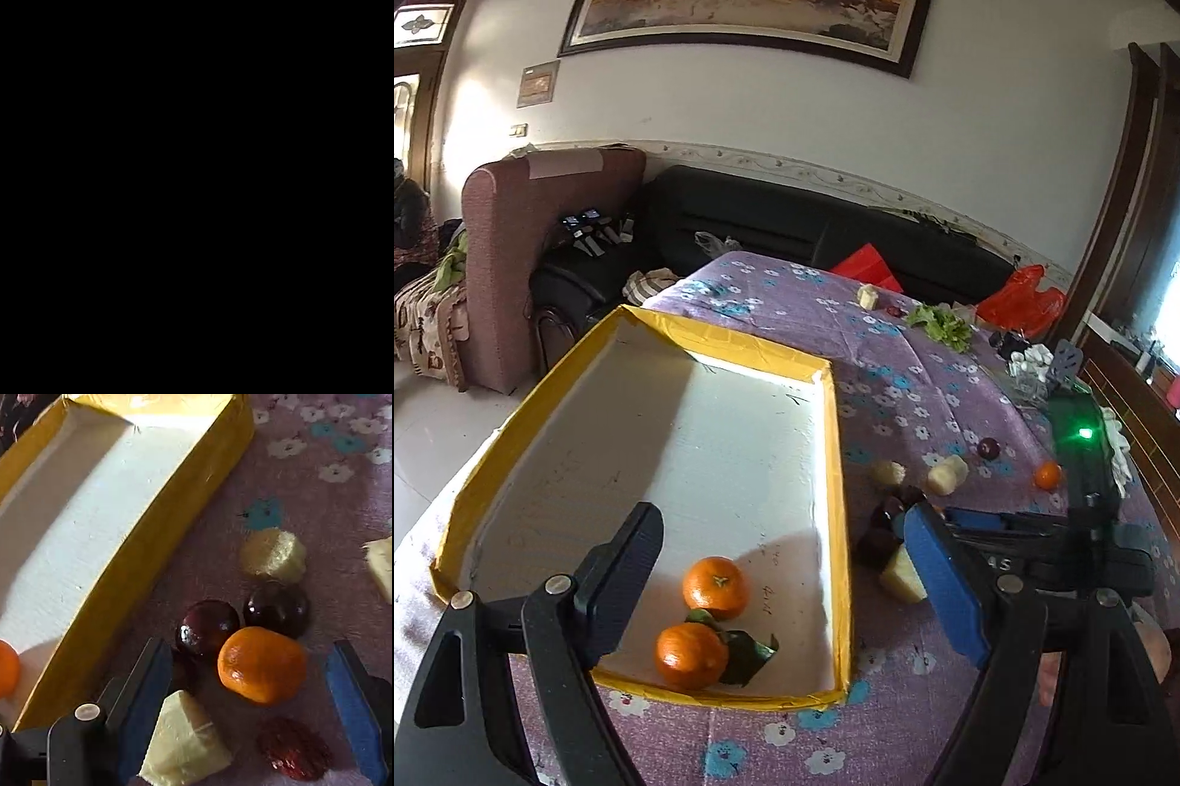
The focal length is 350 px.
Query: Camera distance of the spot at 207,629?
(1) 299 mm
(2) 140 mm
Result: 2
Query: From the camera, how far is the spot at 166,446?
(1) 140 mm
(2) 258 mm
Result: 2
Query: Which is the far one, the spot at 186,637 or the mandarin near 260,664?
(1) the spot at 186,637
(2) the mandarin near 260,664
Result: 1
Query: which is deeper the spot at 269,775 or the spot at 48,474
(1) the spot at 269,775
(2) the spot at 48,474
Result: 2
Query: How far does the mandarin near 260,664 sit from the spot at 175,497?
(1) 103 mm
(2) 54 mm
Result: 1
